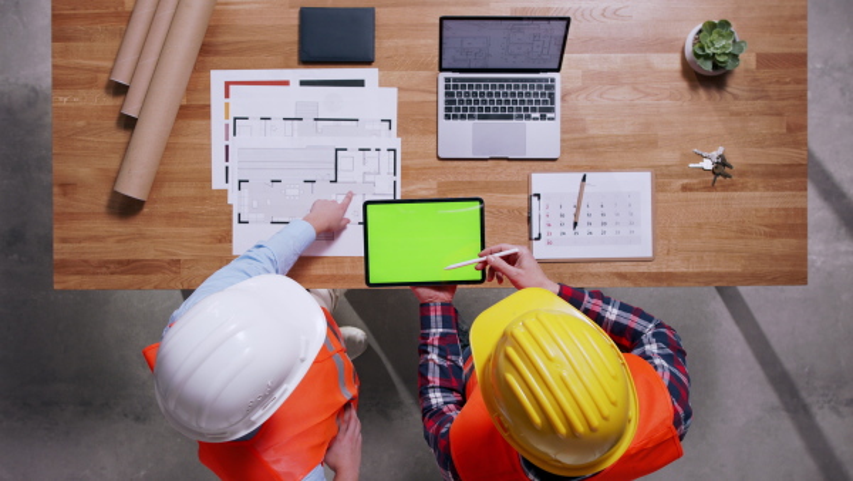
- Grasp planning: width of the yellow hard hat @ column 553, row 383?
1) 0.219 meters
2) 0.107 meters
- 1)
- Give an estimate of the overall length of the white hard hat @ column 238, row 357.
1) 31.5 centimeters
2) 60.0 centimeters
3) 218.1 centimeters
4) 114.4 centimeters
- 1)
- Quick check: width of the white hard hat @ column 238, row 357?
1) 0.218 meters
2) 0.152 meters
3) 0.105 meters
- 1)
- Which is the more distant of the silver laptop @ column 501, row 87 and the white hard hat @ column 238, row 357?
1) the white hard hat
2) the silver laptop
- 2)
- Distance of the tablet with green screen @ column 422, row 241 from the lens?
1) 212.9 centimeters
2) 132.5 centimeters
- 2)
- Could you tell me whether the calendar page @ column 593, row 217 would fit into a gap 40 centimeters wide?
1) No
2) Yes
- 2)
